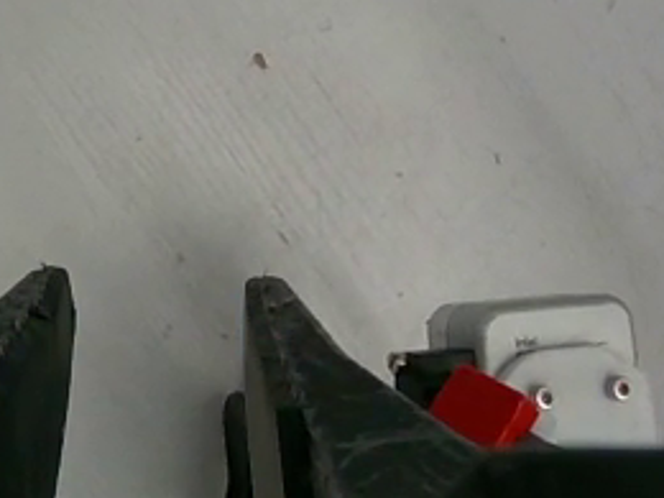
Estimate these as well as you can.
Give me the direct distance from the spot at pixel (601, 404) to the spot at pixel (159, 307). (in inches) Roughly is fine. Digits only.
7
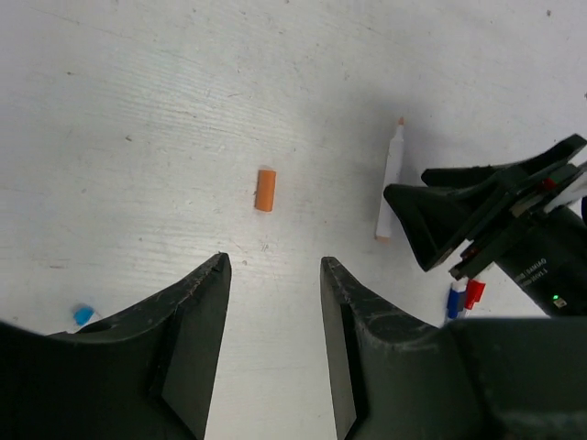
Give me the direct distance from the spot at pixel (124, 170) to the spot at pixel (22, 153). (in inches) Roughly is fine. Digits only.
2
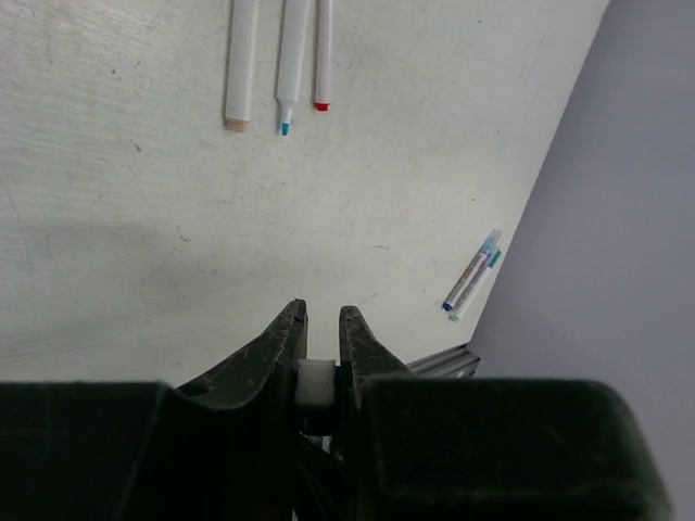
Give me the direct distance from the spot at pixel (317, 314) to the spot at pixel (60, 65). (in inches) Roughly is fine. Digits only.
10
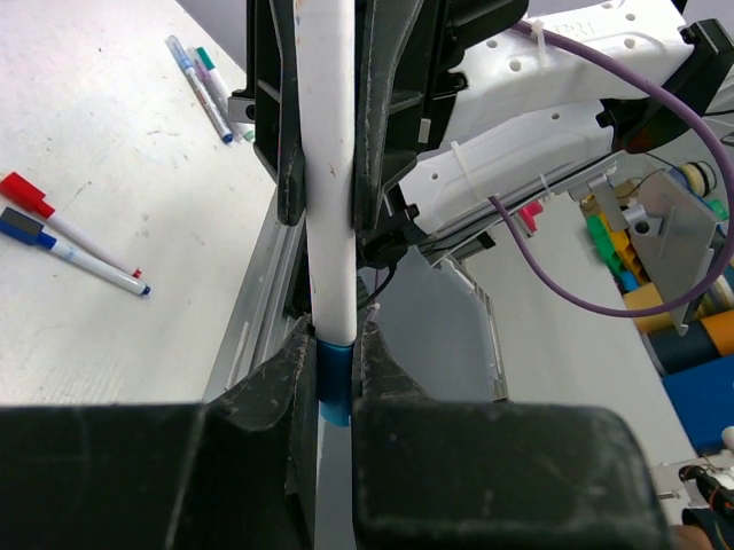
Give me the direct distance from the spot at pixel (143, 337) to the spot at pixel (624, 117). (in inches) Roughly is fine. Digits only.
17
